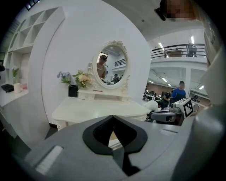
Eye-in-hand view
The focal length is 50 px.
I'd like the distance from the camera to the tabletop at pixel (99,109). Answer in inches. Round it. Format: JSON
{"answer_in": 18}

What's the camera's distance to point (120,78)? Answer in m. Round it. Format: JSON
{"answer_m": 0.83}

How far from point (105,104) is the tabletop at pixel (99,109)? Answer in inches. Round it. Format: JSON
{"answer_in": 5}

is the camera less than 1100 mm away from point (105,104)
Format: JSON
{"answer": true}

